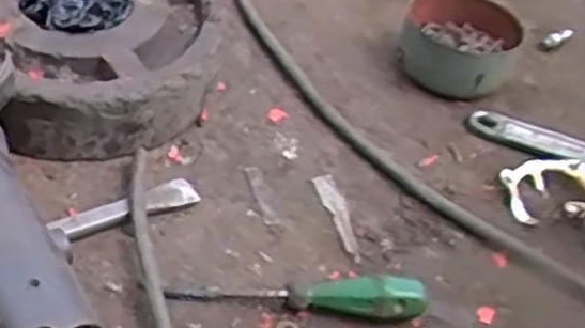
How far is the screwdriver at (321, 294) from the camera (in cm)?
56.2
